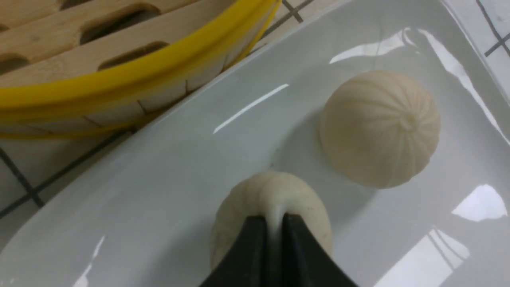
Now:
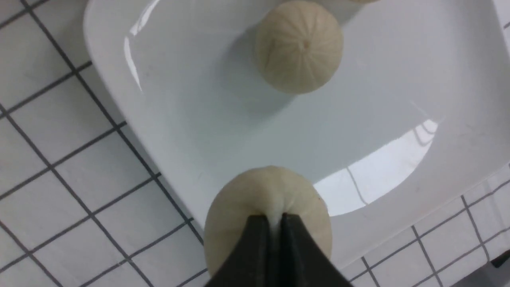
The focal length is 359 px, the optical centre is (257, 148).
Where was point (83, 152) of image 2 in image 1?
out of view
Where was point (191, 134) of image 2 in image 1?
out of view
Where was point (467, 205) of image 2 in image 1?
out of view
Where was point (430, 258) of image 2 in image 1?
out of view
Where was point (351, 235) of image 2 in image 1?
out of view
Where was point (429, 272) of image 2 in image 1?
out of view
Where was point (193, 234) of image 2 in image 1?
out of view
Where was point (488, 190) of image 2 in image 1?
out of view
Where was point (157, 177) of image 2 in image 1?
out of view
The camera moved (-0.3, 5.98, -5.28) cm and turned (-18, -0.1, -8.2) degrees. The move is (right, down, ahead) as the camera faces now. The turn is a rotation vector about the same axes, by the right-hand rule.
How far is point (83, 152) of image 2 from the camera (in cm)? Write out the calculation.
In image 1: out of view, so can't triangulate
Depth: about 22.0 cm
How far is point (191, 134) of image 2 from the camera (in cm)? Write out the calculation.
In image 1: out of view, so can't triangulate
Depth: about 22.6 cm
